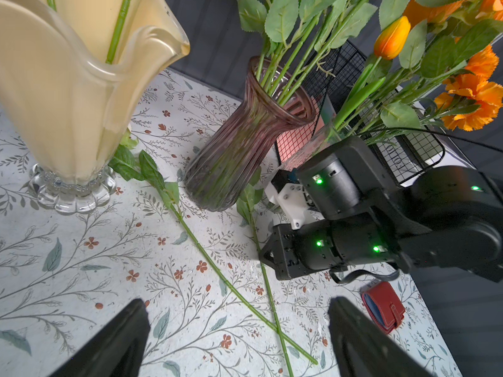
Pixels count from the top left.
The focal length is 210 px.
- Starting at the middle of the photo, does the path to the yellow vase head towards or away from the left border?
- towards
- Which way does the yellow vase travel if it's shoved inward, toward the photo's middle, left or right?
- right
